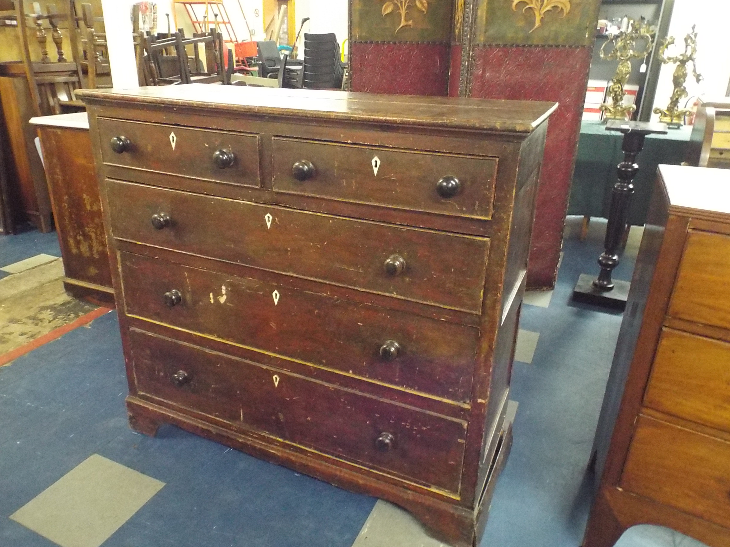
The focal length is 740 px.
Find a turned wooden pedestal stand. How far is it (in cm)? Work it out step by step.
Position in the image: (617, 220)
Endpoints: (598, 305), (637, 122)
Apparent span = √((637 − 598)² + (305 − 122)²) = 187 px
Real span ≈ 85.6 cm
Depth = focal length × real span ÷ apparent span = 740 × 85.6 ÷ 187 = 338.7 cm
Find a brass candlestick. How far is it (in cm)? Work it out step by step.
Position in the image: (625, 64)
Endpoints: (611, 119), (642, 17)
Apparent span = √((642 − 611)² + (119 − 17)²) = 107 px
Real span ≈ 56.5 cm
Depth = focal length × real span ÷ apparent span = 740 × 56.5 ÷ 107 = 390.7 cm
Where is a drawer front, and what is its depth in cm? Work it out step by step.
Position in the image: (308, 245)
Endpoints: (109, 207), (483, 277)
Apparent span = √((483 − 109)² + (277 − 207)²) = 380 px
Real span ≈ 101.9 cm
Depth = focal length × real span ÷ apparent span = 740 × 101.9 ÷ 380 = 198.4 cm
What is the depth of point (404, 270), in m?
1.899
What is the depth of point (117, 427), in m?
2.499
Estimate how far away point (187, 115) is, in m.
2.001
